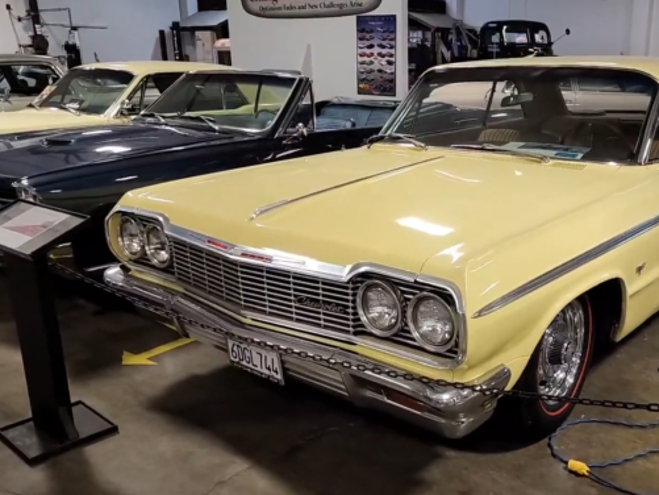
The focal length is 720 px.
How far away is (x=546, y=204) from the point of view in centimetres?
275

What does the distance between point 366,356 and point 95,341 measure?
2.42m

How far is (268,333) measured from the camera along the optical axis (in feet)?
8.76

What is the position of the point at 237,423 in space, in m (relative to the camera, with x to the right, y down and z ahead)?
(-0.41, 0.79, 3.27)

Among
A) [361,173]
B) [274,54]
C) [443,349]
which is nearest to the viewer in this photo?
[443,349]

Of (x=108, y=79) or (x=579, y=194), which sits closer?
(x=579, y=194)

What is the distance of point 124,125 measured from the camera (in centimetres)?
577

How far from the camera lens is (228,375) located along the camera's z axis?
12.4ft

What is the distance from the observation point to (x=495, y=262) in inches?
88.7

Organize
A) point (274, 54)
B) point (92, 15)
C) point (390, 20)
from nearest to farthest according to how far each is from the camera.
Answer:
point (390, 20), point (274, 54), point (92, 15)

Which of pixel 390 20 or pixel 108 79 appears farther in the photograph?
pixel 390 20

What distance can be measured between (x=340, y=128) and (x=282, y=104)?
74 cm

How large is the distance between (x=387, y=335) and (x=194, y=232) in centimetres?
97

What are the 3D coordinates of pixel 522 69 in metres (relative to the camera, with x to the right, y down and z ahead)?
(1.07, -0.98, 3.89)

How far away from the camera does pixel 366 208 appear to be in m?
2.79

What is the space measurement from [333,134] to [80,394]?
115 inches

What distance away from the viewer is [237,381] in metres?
3.70

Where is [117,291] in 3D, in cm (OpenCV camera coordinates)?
(-95, 20, 335)

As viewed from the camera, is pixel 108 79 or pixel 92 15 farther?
pixel 92 15

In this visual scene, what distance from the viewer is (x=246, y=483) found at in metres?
2.80

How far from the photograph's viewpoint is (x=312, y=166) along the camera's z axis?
3.72 m

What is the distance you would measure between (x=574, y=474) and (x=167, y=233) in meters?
1.89

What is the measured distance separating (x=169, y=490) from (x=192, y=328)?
2.06 feet
